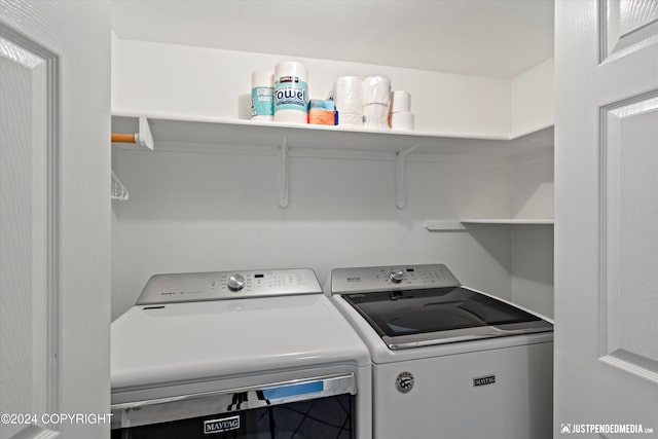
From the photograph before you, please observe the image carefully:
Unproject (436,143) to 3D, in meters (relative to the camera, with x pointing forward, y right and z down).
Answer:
(1.69, 0.55, -0.39)

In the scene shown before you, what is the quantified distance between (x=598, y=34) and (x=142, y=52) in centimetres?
178

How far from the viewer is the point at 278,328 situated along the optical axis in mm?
1128

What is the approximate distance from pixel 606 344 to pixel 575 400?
20 centimetres

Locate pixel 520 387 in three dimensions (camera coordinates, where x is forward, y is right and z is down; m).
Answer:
(1.15, 0.66, 0.58)

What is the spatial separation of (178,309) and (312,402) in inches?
26.7

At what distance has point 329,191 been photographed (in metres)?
1.86

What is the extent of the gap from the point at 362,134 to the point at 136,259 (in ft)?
4.08

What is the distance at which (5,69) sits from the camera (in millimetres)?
442

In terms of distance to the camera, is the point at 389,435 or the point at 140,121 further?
the point at 140,121

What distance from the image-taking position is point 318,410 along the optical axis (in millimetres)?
979

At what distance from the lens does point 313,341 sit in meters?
1.03

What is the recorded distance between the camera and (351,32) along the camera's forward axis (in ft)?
5.08

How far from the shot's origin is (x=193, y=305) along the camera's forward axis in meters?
1.38

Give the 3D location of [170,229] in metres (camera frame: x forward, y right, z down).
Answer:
(1.67, -0.80, 0.05)

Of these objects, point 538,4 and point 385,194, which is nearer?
point 538,4

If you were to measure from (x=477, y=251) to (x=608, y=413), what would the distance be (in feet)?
4.36

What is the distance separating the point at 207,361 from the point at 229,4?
1.32 metres

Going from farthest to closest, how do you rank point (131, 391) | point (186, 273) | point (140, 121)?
point (186, 273) → point (140, 121) → point (131, 391)

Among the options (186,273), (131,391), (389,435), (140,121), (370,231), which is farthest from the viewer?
(370,231)

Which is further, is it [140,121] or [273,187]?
[273,187]

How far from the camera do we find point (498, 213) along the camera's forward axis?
2088 mm

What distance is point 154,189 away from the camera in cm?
165
